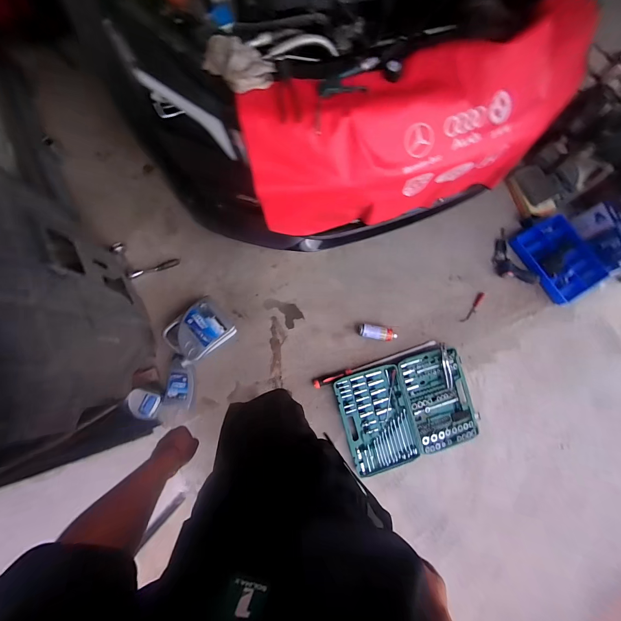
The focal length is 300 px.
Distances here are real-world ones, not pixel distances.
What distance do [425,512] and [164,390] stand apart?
1.363 m

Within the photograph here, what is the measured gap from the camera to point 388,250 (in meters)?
1.568

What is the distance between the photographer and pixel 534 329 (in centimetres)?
151.2

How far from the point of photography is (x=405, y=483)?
4.710ft

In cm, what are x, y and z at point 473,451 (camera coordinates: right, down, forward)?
(87.5, 76.1, 160.4)

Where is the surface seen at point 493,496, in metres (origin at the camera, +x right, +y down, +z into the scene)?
(0.969, 0.982, 1.577)

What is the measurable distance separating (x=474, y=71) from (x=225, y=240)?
46.25 inches

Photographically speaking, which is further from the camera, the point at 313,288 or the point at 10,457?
the point at 313,288

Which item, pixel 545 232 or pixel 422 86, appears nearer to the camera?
pixel 422 86

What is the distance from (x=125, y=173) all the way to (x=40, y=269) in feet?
2.744

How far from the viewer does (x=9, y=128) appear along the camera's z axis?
1.458 metres

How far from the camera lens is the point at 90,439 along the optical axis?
984mm

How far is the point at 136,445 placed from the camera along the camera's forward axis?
96.0 cm

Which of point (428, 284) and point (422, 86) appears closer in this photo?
point (422, 86)

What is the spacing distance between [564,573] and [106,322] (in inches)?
94.99

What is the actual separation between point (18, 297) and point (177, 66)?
75.3 cm

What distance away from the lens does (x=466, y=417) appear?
1.446 metres

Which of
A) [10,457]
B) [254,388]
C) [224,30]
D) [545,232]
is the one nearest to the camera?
[10,457]

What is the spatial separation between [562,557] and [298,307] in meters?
1.815

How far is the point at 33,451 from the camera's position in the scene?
76.1 cm

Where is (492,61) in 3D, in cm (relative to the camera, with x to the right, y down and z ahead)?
(53.1, -72.8, 87.2)

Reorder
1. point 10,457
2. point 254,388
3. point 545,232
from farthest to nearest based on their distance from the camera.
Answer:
point 545,232, point 254,388, point 10,457

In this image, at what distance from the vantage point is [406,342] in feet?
5.066
